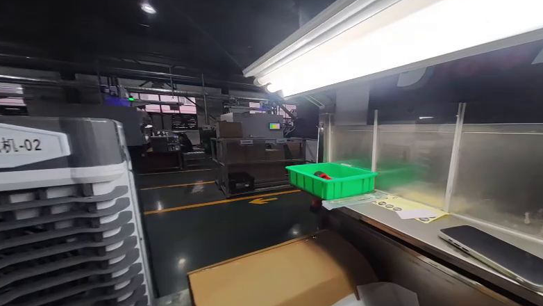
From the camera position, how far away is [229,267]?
0.599 meters

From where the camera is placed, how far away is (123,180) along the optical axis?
2.146 ft

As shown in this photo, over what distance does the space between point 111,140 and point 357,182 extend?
1.864 ft

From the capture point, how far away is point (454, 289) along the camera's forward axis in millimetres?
436

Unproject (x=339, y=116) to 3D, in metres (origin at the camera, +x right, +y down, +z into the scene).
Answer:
(0.228, -0.161, 0.735)

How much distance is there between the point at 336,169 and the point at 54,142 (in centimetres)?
65.4

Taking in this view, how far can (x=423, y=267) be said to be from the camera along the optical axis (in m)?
0.487

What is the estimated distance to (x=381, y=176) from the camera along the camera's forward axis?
1.903 feet

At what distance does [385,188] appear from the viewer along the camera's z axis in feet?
1.894

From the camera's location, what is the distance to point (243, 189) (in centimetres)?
399.1

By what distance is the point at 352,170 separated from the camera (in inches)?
26.31

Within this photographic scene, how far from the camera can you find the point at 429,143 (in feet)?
3.331

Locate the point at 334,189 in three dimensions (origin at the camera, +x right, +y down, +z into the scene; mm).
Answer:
(156, 117, 534)

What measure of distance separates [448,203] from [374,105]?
15.19 inches

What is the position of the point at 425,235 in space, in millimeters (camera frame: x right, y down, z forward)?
(257, 185, 327)
